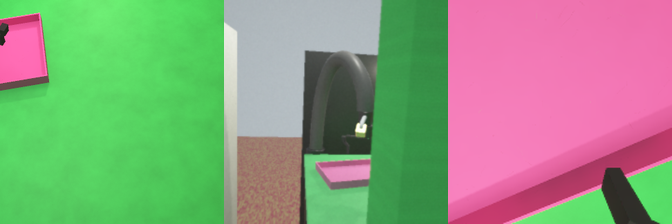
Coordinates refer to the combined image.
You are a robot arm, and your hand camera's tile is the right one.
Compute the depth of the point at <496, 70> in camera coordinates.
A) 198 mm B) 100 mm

A

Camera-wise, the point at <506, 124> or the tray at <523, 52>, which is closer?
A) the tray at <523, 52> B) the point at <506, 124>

A

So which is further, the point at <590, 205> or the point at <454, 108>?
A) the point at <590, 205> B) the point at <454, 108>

A

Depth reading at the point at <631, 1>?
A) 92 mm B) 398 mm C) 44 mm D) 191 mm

D

